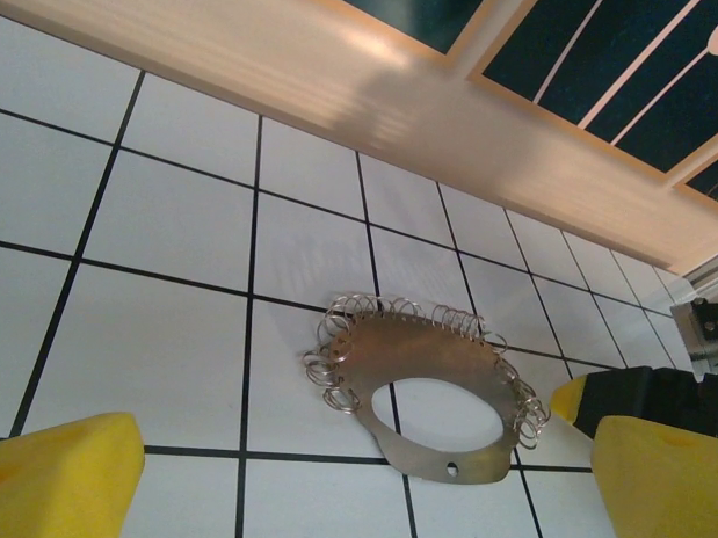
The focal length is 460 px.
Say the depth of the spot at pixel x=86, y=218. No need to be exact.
27 centimeters

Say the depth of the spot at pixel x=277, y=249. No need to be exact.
33 centimeters

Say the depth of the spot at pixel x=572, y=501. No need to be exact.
33 centimeters

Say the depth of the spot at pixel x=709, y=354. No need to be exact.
29 centimeters

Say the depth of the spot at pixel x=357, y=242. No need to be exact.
38 centimeters

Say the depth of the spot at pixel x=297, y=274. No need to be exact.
33 centimeters

